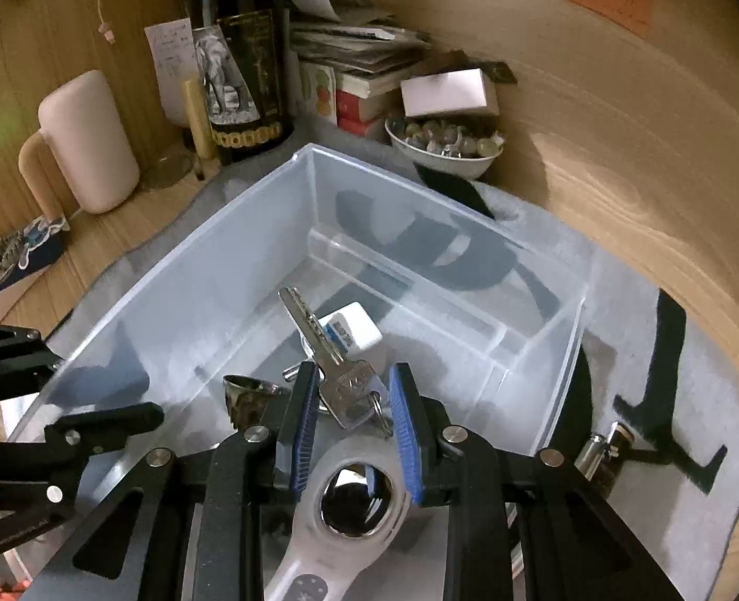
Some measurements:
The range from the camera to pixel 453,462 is 0.073 m.
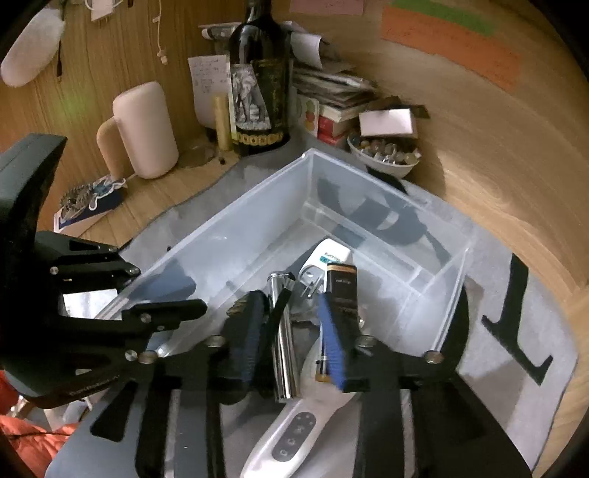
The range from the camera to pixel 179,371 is 0.062 m.
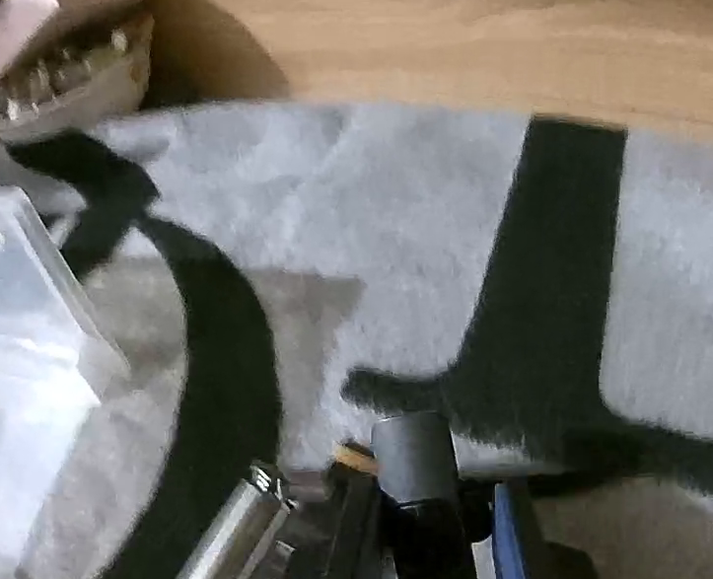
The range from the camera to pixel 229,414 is 0.180 m.
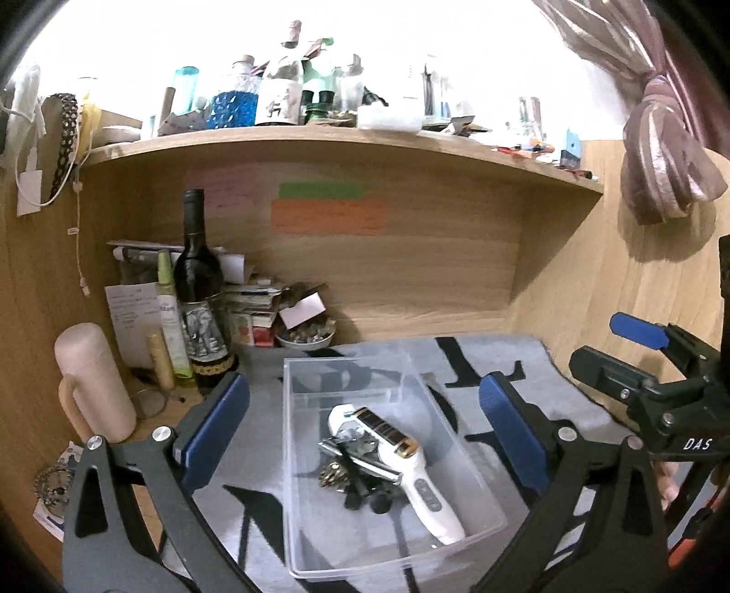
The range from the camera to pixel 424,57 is 0.359 m.
